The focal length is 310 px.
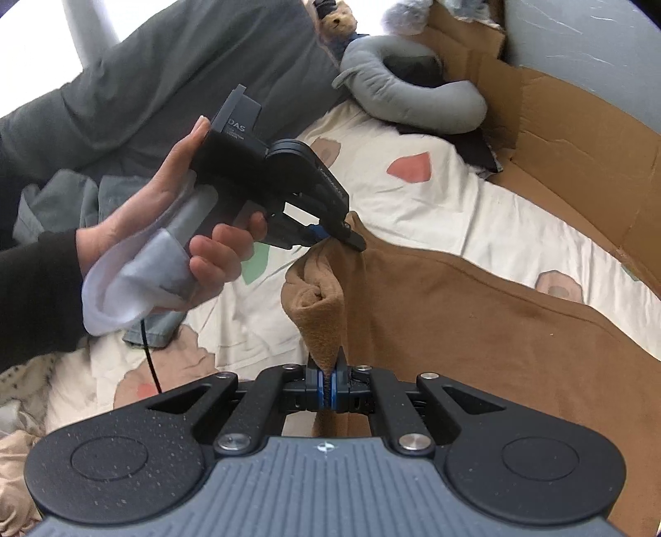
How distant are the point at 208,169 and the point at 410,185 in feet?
1.104

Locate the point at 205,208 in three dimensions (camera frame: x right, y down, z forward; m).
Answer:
(-0.085, -0.051, 0.197)

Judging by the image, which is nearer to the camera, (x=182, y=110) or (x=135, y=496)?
(x=135, y=496)

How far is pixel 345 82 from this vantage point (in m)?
0.499

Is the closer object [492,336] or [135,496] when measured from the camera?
[135,496]

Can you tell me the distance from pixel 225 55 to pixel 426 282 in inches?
20.52

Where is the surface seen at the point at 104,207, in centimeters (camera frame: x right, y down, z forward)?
(-36.4, -12.2, 39.3)

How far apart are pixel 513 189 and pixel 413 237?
0.874 ft

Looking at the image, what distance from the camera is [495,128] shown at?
0.531 metres

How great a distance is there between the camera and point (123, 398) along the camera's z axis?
32.6 centimetres

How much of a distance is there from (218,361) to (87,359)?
0.253 m

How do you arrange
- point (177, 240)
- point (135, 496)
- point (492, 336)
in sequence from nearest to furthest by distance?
point (135, 496)
point (177, 240)
point (492, 336)

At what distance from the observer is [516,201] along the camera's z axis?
424 mm

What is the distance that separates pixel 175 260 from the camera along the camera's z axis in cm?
17.8

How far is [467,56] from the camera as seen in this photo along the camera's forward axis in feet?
1.520

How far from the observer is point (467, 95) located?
46.3cm

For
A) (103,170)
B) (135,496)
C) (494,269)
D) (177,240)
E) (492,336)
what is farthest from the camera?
(103,170)

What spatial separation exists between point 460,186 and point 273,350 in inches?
14.69

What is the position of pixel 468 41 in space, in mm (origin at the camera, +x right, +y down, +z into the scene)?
(281, -487, 431)

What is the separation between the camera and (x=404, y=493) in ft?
0.140

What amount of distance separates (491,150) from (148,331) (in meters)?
0.703

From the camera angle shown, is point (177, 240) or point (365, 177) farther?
point (365, 177)

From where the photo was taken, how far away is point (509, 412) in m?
0.062
